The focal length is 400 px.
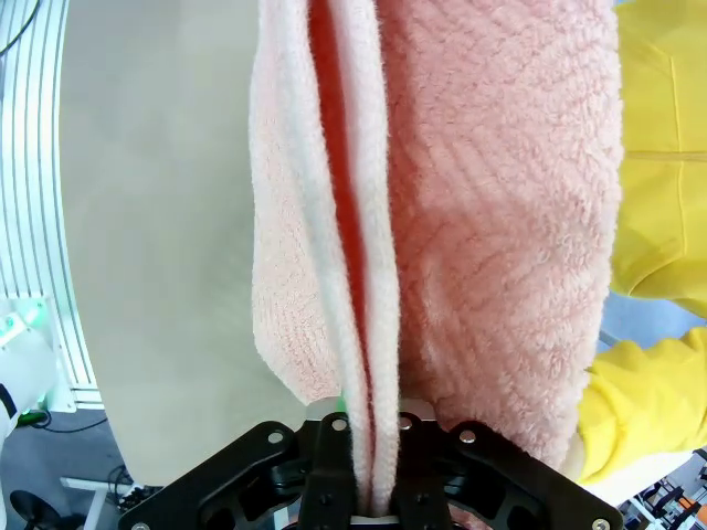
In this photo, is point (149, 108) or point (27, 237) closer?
point (149, 108)

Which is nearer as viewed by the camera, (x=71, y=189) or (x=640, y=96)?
(x=640, y=96)

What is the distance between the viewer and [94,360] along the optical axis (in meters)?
0.479

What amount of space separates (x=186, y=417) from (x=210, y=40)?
51.9cm

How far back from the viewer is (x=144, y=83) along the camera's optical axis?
0.397m

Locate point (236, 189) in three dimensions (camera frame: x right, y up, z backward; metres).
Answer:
(-0.142, 0.100, -0.462)

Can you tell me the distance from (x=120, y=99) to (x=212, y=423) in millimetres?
467

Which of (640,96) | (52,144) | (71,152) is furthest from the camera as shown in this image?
(52,144)

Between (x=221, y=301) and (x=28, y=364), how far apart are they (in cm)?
40.7

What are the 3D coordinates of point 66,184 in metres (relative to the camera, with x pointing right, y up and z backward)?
(-0.365, 0.111, -0.406)

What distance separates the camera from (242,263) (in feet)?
1.610

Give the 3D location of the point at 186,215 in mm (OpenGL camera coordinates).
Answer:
(-206, 70, -457)

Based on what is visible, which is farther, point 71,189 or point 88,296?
point 88,296

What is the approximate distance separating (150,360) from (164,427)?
12.0 centimetres

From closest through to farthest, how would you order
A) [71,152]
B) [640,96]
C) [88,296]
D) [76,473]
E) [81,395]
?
[640,96]
[71,152]
[88,296]
[81,395]
[76,473]

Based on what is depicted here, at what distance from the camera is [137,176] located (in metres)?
0.428

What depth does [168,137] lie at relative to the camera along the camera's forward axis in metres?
0.424

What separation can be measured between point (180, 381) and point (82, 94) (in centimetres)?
41.0

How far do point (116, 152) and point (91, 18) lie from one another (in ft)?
0.625

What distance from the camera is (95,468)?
60.04 inches

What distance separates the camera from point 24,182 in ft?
1.638

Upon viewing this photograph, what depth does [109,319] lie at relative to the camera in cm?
46.9

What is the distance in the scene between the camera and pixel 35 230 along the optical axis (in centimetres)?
52.6
